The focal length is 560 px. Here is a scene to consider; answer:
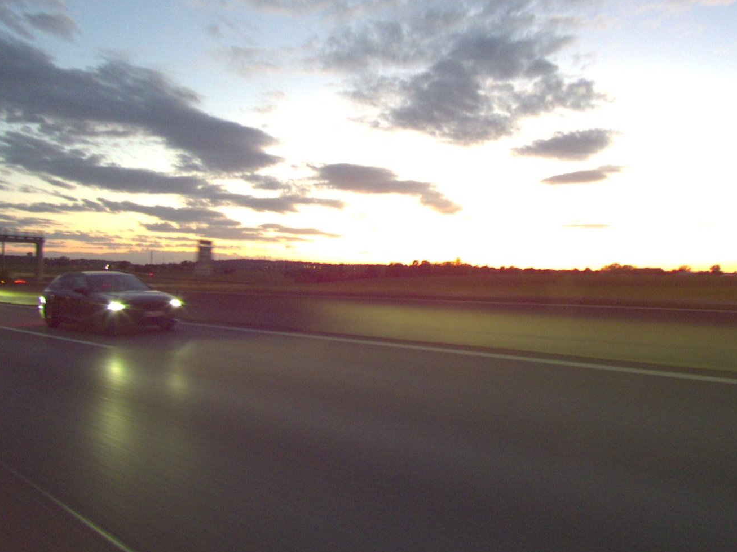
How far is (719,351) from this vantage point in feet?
26.4

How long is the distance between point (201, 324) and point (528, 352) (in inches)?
385

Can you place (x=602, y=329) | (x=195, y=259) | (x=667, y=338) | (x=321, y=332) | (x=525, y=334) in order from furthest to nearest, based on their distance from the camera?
(x=195, y=259)
(x=321, y=332)
(x=525, y=334)
(x=602, y=329)
(x=667, y=338)

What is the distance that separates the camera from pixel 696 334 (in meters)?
8.31

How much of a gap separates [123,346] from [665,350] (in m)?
9.58

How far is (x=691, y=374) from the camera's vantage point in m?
7.59

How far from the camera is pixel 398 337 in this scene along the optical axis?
38.0ft

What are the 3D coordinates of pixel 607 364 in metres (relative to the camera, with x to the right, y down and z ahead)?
(3.55, 1.28, 8.47)

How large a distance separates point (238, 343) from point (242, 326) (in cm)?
338

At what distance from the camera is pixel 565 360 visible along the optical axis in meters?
8.90

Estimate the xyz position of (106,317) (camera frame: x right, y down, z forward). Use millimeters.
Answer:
(-6906, 1060, 14684)

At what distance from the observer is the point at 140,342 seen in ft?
38.0

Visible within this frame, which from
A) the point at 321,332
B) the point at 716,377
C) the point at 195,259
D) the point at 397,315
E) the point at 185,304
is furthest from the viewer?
the point at 195,259

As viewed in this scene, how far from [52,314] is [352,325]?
8.07 meters

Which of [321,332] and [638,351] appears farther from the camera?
[321,332]

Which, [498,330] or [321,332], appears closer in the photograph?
[498,330]

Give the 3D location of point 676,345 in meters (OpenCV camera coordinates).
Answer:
(4.57, 1.00, 8.48)

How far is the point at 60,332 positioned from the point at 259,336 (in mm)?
5302

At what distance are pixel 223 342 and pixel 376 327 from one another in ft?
10.6

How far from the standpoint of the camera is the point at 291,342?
11.4 metres

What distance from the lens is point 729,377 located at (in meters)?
7.40

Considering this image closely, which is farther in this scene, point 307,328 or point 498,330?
point 307,328

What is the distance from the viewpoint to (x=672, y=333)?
27.9 feet
